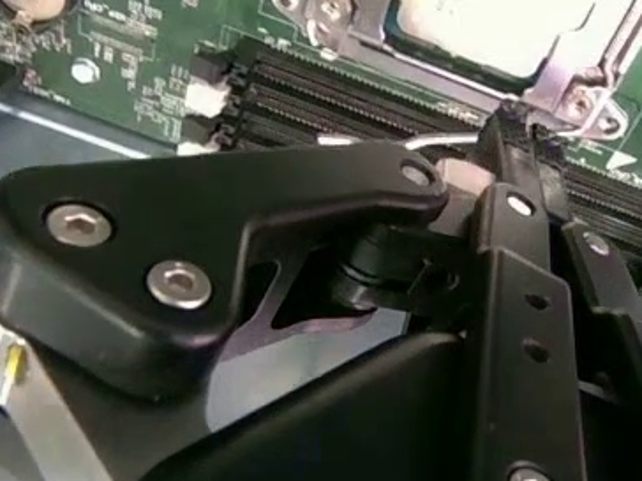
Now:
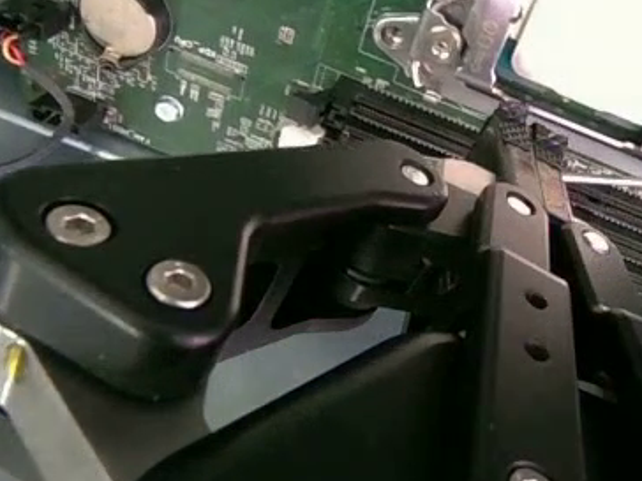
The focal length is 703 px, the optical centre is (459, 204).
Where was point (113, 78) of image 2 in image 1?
[29, 42]
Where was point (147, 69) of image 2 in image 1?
[61, 33]
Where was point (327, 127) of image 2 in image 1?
[232, 85]
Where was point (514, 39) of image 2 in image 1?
out of view
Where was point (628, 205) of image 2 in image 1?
hidden
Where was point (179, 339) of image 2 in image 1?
on the gripper
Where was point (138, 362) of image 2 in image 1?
on the gripper
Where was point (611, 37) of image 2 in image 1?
out of view
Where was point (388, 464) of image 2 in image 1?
on the gripper
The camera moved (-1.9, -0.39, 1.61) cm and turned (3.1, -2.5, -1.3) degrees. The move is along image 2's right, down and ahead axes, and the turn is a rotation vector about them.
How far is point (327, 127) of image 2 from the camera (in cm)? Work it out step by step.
In image 1: (232, 85)
Lens distortion: small
Without the rotation = (232, 85) rotated by (-3.1, 2.5, 1.3) degrees = (269, 120)
Parallax in x = 269 - 327 = -58 px
Pixels from centre = 269 - 459 = -190 px
Depth = (focal length * move right - pixels from centre * move ahead) / parallax = (703 * (-1.9) - (-190) * 1.61) / (-58) = (-1335.7 - (-305.9)) / (-58) = -1029.8 / (-58) = 17.8 cm
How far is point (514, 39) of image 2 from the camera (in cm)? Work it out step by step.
In image 1: out of view, so can't triangulate
Depth: about 16.3 cm
